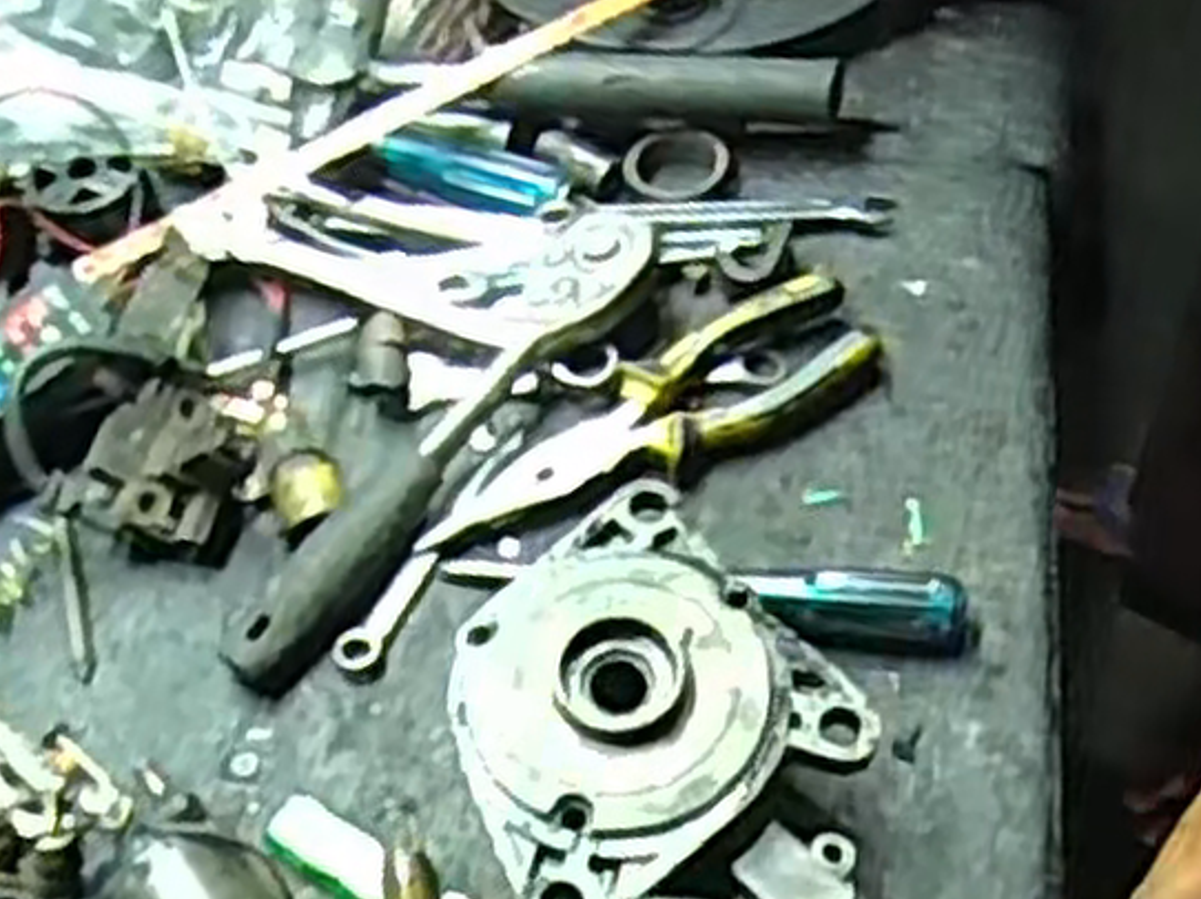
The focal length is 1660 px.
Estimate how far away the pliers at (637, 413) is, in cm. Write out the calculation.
Opposite edges: (429, 543), (842, 294)
Real span parallel to the image plane ≈ 19.4 cm
Span in the image = √((842 − 429)² + (543 − 294)²) = 482 px
Depth = focal length × real span ÷ span in the image = 1660 × 19.4 ÷ 482 = 66.8 cm
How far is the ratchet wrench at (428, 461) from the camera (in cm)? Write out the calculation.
Opposite edges: (639, 220), (244, 687)
Real span parallel to the image plane ≈ 24.0 cm
Span in the image = √((639 − 244)² + (687 − 220)²) = 612 px
Depth = focal length × real span ÷ span in the image = 1660 × 24.0 ÷ 612 = 65.1 cm
